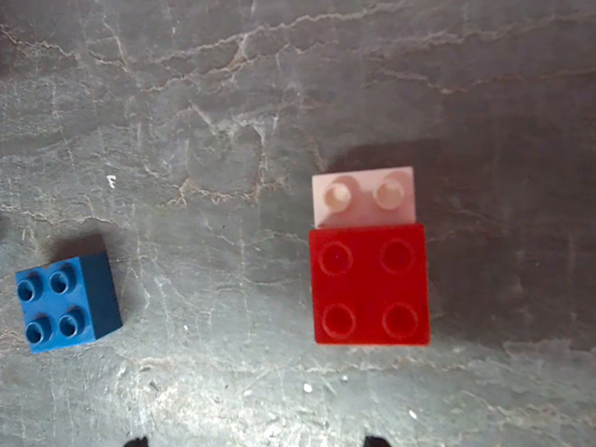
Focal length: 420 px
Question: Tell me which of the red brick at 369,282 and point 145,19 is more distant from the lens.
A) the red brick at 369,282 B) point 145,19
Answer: B)

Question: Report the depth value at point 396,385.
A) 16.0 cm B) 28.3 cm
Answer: A)

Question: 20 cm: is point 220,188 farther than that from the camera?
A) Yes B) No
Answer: B)

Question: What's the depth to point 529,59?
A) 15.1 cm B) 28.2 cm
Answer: A)

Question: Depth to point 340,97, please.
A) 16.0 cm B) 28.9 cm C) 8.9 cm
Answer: A)

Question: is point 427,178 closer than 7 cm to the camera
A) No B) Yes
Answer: A)

